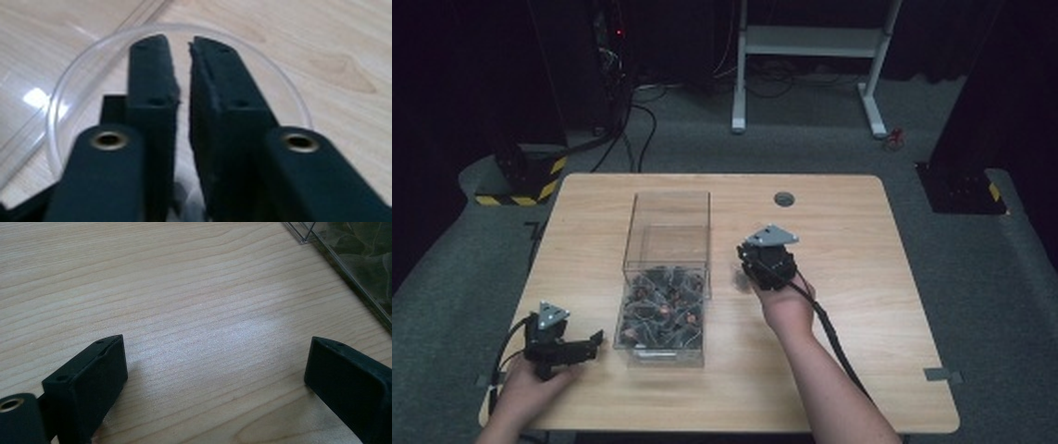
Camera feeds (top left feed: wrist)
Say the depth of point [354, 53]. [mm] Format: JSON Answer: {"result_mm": 274}
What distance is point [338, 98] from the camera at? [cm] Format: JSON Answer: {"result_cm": 25.2}
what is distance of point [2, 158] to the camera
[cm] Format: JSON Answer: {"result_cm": 17.8}
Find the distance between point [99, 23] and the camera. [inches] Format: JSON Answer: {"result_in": 7.6}
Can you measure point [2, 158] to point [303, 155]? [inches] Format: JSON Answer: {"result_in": 5.7}
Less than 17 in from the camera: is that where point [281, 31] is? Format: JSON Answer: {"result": true}
